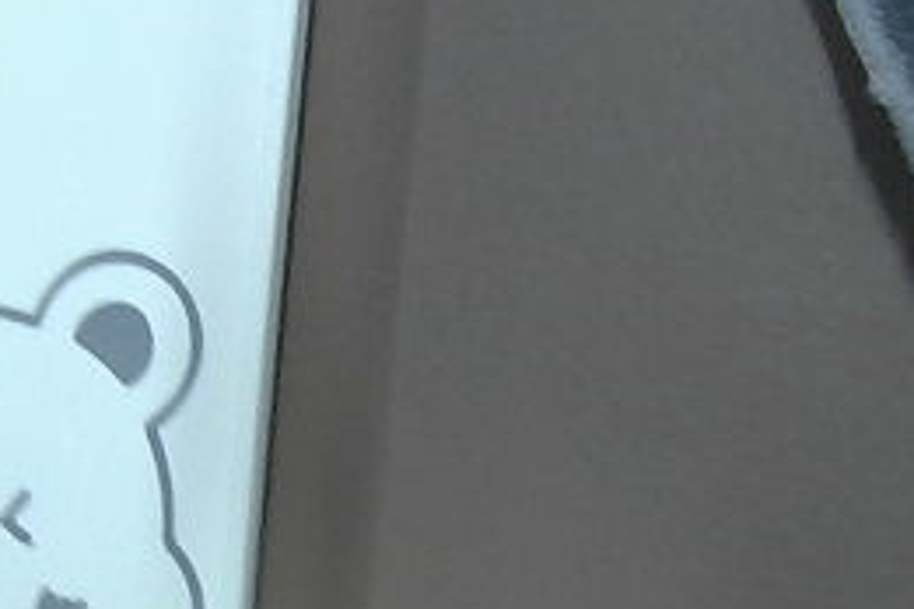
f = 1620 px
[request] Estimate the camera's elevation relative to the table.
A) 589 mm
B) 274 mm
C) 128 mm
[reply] B
